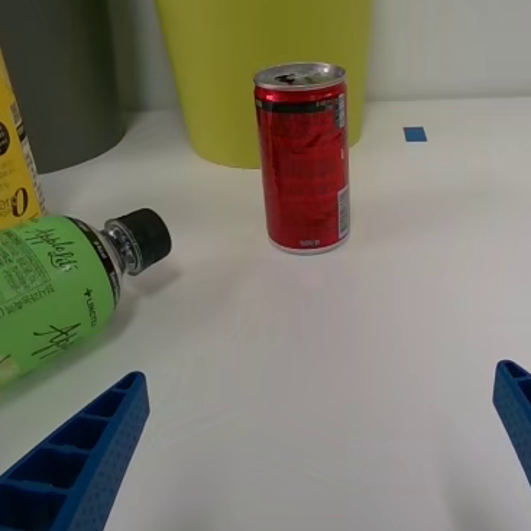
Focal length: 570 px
Can you estimate how wide the red can at pixel (303, 155) actually is?
Options: 263mm | 151mm | 87mm | 50mm
50mm
Work out how far the red can at pixel (303, 155) is from the camera's viewpoint.
Options: 541mm | 935mm | 313mm
313mm
Longest visible extent of the red can at pixel (303, 155)?
Options: 56mm | 111mm | 14mm | 28mm
111mm
